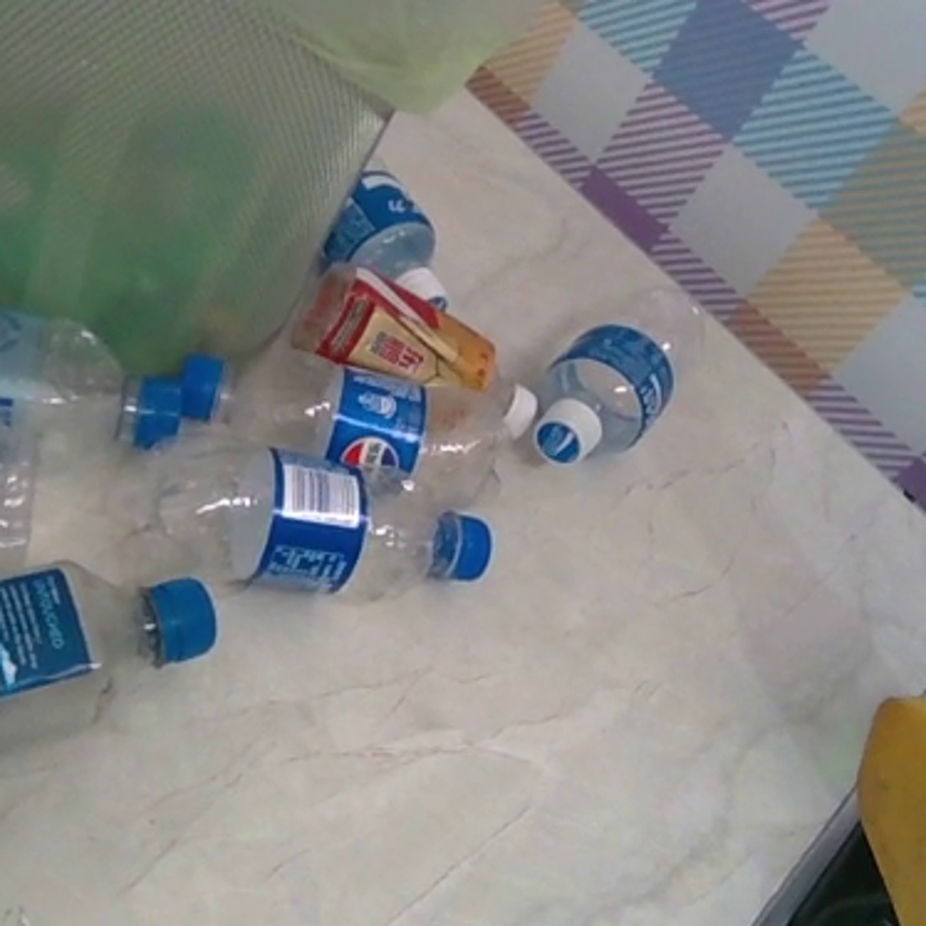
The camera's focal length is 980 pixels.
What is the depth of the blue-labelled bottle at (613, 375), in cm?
53.3
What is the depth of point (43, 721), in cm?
32.4
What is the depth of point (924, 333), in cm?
69.6
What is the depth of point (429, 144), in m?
0.74
